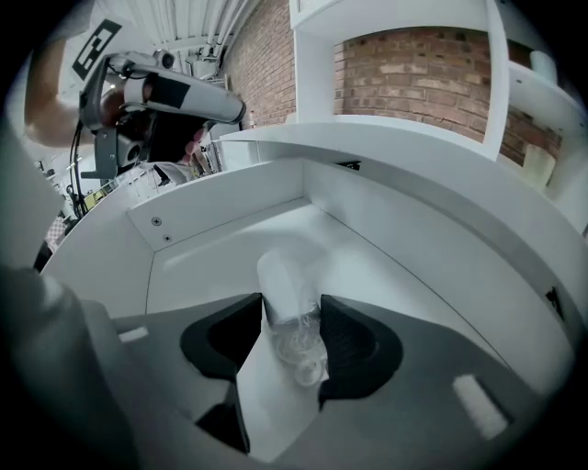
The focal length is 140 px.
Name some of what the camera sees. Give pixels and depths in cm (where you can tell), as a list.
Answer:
- brick wall (422, 64)
- drawer (220, 206): 19.2 cm

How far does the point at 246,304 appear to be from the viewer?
77 millimetres

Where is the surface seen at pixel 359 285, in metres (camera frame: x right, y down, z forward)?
(0.066, 0.055, 0.129)

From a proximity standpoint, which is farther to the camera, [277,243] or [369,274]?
[277,243]

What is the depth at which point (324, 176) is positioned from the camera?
199mm

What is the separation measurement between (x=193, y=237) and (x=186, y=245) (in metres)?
0.018

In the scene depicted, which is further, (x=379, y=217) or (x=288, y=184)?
(x=288, y=184)

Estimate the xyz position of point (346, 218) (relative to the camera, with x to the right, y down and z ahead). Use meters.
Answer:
(0.074, -0.018, 0.192)

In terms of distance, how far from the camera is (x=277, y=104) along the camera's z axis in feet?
3.415

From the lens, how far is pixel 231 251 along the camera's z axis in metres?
0.168

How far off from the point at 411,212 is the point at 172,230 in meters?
0.301

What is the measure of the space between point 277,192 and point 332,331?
214 millimetres

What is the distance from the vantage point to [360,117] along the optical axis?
504 millimetres

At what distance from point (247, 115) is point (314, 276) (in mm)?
2414

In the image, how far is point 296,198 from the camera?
26.2 centimetres

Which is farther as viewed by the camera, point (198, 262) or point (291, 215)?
point (291, 215)

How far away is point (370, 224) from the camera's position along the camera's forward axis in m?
0.159

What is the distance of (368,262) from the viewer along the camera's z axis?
14.6cm
